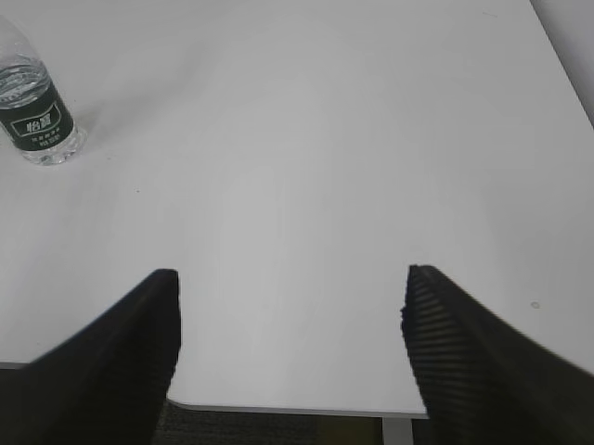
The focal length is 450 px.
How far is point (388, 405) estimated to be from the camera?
1.082 ft

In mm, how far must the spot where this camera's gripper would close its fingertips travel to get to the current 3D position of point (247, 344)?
247

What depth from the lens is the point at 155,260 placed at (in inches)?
15.34

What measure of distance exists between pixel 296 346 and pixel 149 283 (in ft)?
0.867

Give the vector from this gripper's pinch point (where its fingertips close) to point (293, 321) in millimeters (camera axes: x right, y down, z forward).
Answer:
(-3, 67, 243)

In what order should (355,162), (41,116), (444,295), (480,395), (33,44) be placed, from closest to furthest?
(480,395) → (444,295) → (41,116) → (355,162) → (33,44)

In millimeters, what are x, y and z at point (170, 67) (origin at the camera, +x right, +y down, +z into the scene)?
(-152, -164, 541)

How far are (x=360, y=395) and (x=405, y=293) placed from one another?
0.093 meters

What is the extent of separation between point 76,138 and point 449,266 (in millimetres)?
365

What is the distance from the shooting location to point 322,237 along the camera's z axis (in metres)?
0.412

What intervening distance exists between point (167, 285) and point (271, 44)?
523mm

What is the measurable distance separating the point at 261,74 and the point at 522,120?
30.6cm

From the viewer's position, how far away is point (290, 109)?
510 millimetres

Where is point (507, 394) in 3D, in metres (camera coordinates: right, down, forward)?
(0.031, 0.028, 0.069)

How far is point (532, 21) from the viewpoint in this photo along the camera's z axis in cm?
64.7

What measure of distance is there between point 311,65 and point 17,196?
347mm

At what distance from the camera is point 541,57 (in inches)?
23.52

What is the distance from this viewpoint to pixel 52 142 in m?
0.408

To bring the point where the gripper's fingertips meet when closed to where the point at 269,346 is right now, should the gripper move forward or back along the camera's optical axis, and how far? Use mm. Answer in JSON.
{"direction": "forward", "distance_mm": 230}

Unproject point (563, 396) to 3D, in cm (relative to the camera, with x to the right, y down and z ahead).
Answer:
(3.8, 2.7, 6.5)

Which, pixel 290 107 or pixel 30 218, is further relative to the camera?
pixel 290 107

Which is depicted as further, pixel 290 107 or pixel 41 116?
pixel 290 107

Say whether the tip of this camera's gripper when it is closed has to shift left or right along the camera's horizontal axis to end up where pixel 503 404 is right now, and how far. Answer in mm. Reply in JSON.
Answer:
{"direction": "right", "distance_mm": 32}

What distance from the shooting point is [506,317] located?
1.230ft

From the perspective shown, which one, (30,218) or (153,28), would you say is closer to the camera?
(30,218)

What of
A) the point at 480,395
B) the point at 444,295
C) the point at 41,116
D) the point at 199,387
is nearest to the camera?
the point at 480,395

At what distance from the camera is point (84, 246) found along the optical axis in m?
0.394
